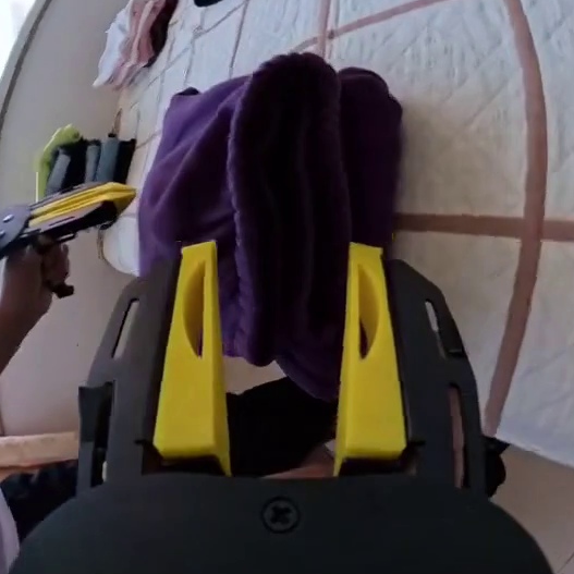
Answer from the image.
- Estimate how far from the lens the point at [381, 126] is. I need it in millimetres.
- approximately 168 millimetres
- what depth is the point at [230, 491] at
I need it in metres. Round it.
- approximately 0.05 metres
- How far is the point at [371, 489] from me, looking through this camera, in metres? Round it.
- approximately 0.05 metres
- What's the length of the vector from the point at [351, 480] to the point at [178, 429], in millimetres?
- approximately 39 millimetres
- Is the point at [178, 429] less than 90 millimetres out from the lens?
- yes
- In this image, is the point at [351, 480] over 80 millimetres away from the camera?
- no
